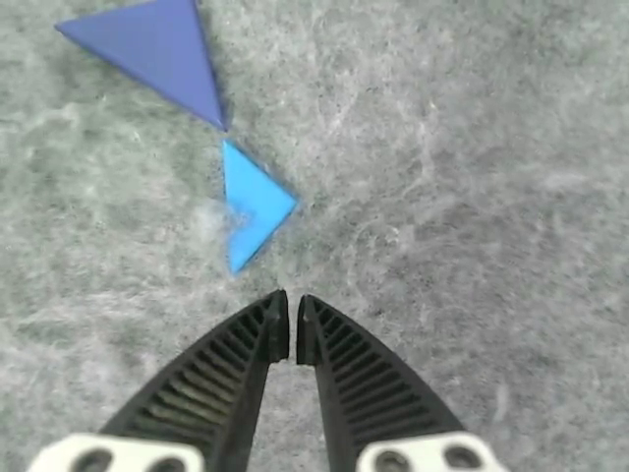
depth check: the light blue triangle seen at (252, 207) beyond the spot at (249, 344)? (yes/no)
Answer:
yes
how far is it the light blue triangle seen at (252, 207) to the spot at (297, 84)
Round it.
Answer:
5 centimetres
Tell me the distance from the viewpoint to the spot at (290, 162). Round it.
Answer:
16 centimetres
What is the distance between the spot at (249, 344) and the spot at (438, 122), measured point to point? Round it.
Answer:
11 centimetres
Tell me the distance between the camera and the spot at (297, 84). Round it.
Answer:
16 centimetres
